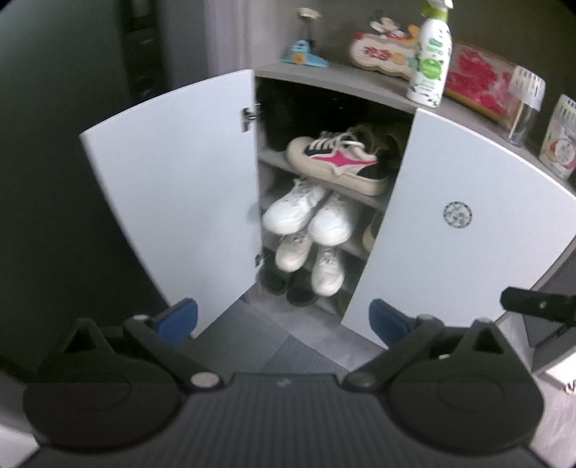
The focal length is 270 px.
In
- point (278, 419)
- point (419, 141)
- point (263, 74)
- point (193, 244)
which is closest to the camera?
point (278, 419)

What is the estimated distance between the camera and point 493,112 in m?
0.395

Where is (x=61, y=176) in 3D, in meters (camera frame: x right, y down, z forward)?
(-0.511, -0.142, 0.432)

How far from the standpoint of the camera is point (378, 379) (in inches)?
2.38

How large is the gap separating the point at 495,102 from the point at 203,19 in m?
0.620

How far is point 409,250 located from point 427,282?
10.1 cm

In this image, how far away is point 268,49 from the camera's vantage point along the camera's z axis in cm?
51.5

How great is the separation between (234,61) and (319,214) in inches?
16.79

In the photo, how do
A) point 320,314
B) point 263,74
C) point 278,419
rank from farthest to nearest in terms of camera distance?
point 320,314
point 263,74
point 278,419

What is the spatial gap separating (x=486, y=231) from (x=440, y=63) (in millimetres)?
312

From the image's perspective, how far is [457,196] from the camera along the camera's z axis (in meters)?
0.409

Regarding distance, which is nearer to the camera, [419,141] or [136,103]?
[419,141]

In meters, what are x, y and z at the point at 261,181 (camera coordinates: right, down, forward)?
(-0.078, -0.171, 0.775)

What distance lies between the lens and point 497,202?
362 millimetres

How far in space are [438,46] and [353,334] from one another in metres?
1.054

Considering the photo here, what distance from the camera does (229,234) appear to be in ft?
2.463

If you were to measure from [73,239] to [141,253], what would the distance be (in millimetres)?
227

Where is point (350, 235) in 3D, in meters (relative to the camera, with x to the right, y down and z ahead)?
(0.164, -0.011, 0.701)

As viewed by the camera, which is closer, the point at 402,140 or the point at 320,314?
the point at 402,140

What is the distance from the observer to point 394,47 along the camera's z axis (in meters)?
0.495

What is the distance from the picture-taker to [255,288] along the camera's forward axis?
1112mm

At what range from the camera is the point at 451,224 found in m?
0.449

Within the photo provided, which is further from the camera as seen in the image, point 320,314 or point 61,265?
point 320,314
